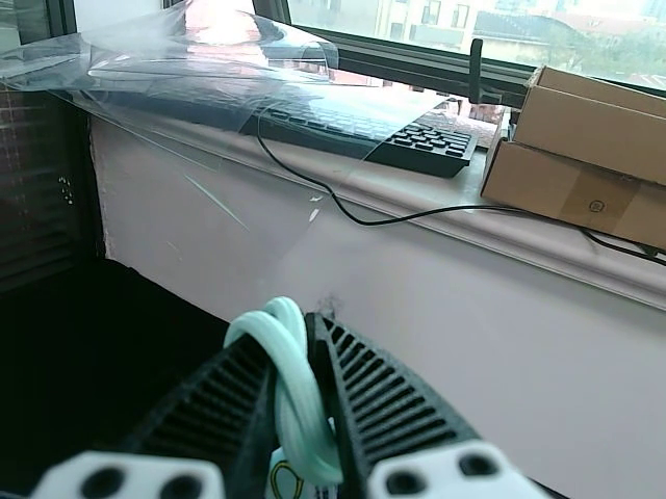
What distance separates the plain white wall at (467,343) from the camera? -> 454 mm.
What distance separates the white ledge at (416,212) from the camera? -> 401 mm.
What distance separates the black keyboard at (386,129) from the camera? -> 443 mm.
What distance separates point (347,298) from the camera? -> 498 mm.
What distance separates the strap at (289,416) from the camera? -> 108 mm.
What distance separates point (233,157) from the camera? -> 478 mm.
